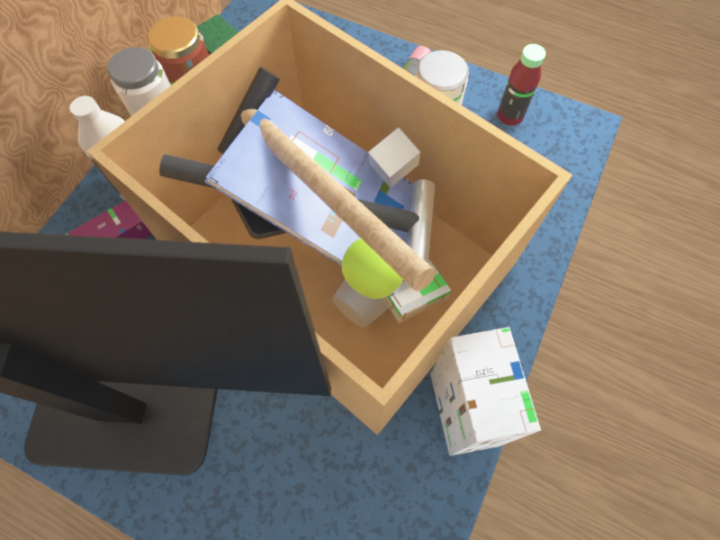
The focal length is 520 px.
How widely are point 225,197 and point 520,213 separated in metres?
0.421

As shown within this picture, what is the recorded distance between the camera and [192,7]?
98.1 cm

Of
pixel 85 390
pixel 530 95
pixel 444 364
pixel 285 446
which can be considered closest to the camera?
pixel 85 390

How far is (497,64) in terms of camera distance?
1.784 m

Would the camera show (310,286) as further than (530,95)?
No

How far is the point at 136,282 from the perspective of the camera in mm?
260

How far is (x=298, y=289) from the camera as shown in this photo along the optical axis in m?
0.261

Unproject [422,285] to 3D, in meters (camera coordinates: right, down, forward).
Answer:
(0.054, 0.014, 0.449)

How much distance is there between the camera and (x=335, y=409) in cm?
64.8

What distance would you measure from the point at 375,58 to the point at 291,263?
1.405ft

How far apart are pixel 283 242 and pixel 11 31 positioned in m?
0.448

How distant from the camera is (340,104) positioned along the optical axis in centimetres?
70.9

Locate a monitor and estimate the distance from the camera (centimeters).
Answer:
(145, 337), 35.7 centimeters

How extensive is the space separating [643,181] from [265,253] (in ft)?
5.443

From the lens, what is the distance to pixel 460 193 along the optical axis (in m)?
0.669

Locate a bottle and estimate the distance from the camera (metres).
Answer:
[521,85], 0.746 metres

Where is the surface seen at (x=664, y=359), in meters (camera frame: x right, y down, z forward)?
(0.803, 0.236, 1.368)

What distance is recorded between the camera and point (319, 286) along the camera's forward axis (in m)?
0.711

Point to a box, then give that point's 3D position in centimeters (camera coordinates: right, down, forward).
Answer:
[482,392], at (11.6, 11.6, 49.2)

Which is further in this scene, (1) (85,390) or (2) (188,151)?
(2) (188,151)

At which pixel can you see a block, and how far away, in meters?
(394,157), 0.588 meters
